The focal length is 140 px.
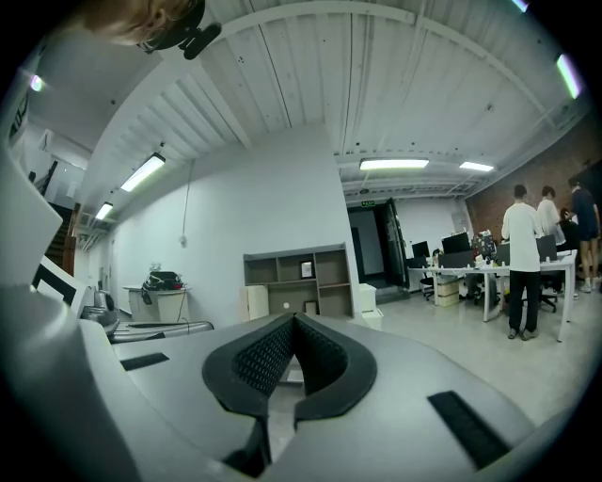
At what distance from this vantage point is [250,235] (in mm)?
1258

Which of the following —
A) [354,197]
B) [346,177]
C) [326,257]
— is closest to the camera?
[326,257]

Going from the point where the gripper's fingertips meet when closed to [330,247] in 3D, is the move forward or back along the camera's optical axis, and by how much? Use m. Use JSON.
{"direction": "forward", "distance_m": 0.987}

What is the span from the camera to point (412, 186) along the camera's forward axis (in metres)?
2.840

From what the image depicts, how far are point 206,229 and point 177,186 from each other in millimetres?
989

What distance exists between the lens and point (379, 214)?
3627 mm

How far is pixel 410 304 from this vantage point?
234.2cm

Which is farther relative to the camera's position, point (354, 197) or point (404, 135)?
point (354, 197)

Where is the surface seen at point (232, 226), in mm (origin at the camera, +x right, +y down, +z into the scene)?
(-651, -157, 1304)

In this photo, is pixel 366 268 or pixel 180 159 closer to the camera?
pixel 180 159

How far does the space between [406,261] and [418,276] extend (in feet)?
1.621

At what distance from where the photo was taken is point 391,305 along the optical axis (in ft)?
8.370

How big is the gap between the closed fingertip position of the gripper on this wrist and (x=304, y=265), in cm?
104.1

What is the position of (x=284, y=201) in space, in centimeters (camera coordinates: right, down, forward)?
(-14.0, -36.8, 125.9)

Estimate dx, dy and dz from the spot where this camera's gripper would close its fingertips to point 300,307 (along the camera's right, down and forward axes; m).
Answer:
(0.011, 0.480, 1.008)

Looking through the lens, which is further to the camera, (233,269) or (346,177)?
(346,177)

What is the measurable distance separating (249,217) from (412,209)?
12.827ft

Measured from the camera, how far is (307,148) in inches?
52.18

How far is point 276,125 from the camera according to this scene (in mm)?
1366

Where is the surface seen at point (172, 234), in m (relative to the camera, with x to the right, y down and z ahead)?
(-1.593, -0.097, 1.436)

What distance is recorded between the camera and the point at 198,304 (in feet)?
4.072

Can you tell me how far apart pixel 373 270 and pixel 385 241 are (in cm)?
85.2

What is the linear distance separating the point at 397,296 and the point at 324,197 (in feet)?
10.548

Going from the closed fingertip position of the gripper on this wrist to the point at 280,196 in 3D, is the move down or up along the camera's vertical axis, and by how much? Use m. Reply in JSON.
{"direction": "up", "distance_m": 0.480}

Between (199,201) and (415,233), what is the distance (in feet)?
14.323

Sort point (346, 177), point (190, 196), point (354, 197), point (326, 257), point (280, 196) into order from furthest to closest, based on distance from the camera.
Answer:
1. point (354, 197)
2. point (346, 177)
3. point (190, 196)
4. point (280, 196)
5. point (326, 257)

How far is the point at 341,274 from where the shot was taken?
1.093 m
